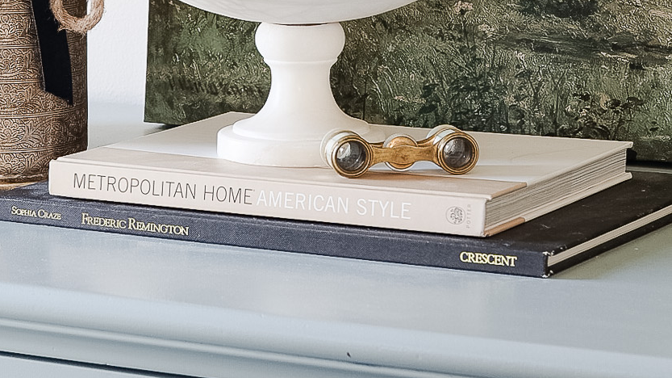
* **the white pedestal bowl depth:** 1.58m
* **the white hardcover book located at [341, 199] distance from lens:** 1.47m
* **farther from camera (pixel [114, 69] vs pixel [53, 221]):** pixel [114, 69]
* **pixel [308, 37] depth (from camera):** 1.58m
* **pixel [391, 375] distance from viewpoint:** 1.34m
